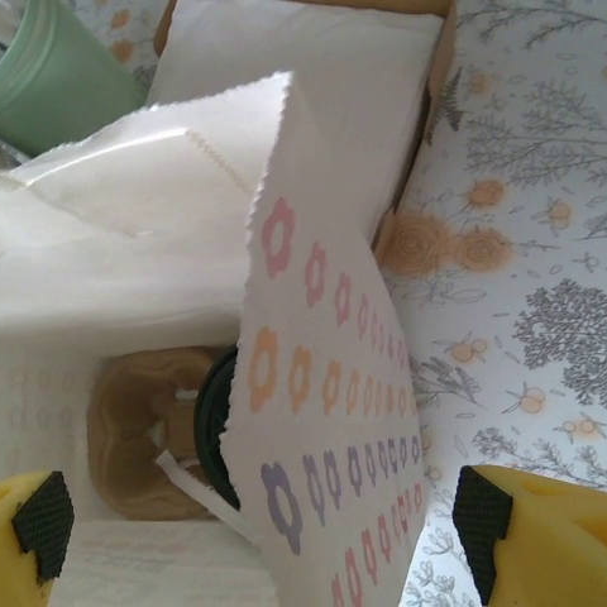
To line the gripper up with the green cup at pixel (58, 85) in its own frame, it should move 127 millimetres to the left and 65 millimetres up.
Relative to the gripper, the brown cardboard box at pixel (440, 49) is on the right.
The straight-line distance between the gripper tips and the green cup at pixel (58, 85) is 310 millimetres.
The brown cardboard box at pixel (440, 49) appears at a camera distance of 305 millimetres.
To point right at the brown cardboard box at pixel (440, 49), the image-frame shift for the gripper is up.
